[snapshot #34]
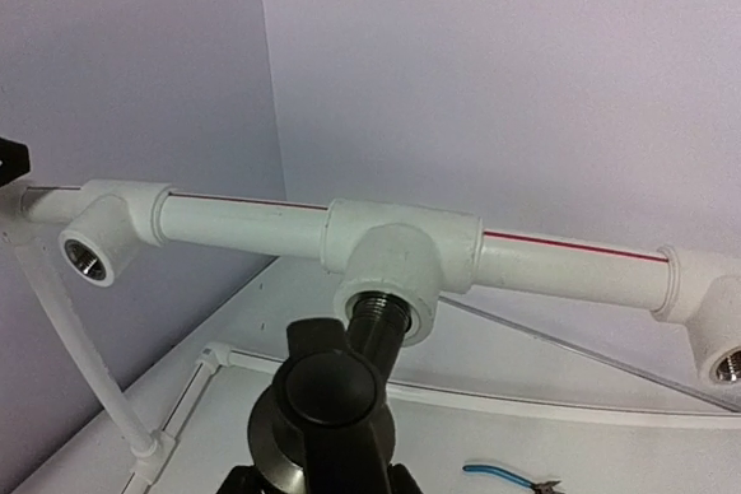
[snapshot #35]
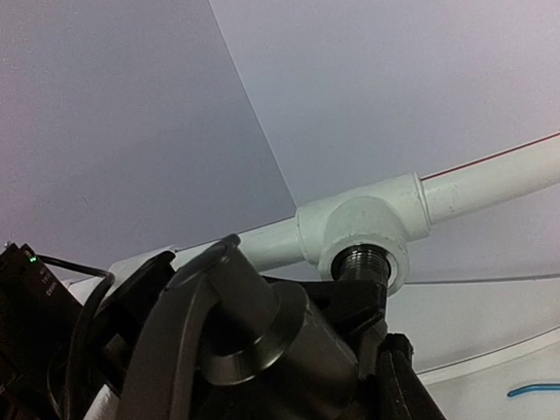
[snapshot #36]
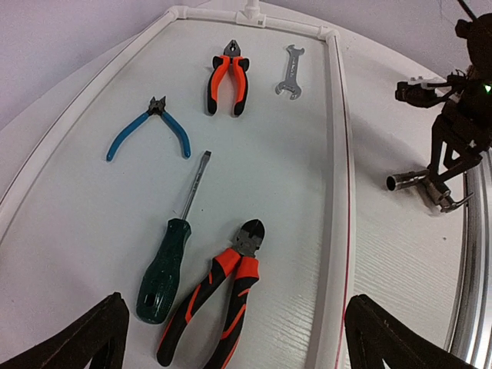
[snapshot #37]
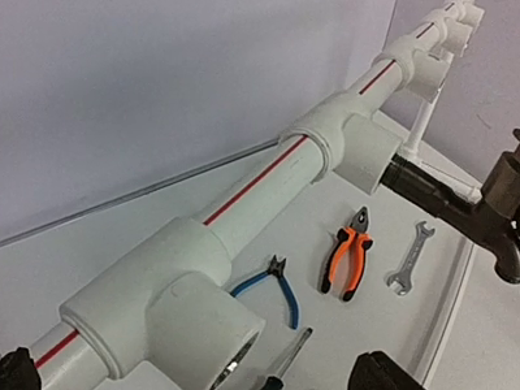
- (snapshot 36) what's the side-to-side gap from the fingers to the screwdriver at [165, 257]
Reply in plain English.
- It's 63 mm left.
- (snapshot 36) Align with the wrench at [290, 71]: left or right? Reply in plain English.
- Confirmed: right.
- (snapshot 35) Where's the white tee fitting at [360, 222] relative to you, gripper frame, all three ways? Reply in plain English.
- 17 mm right, 14 mm up and 62 mm forward.
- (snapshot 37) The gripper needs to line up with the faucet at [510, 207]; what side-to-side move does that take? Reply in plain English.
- It's 160 mm right.
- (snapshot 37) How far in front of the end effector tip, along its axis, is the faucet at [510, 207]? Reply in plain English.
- Estimated 96 mm.
